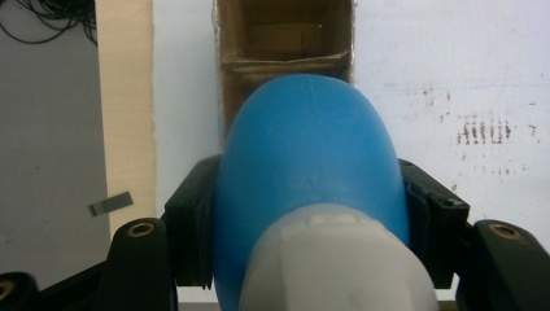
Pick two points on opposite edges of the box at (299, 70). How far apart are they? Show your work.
Actual size ≈ 10.2 cm
Edges: (218, 70), (352, 70)
Size in pixels = 352 − 218 = 134 px
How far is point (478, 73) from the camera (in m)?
0.375
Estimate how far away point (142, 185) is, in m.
0.399
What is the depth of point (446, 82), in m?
0.376
